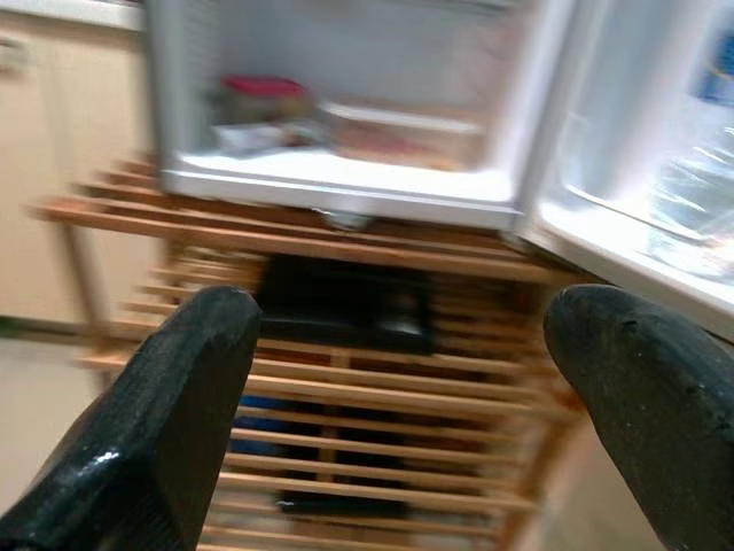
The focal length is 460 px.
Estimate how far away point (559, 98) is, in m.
0.43
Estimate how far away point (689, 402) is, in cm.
6.3
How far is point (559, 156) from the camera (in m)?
0.36
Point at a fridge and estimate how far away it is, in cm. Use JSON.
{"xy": [575, 88], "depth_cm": 33.9}
